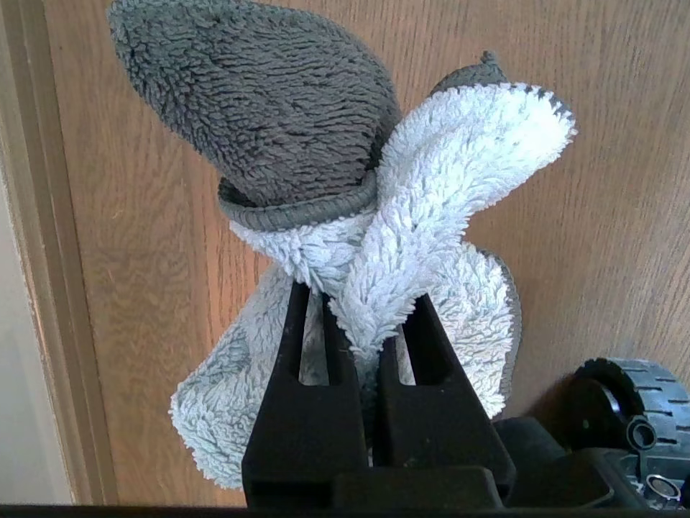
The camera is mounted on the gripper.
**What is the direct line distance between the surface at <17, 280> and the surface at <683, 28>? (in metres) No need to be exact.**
Around 0.62 metres

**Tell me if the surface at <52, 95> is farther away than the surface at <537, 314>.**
No

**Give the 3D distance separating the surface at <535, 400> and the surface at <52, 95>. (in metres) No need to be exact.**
Around 0.61 metres

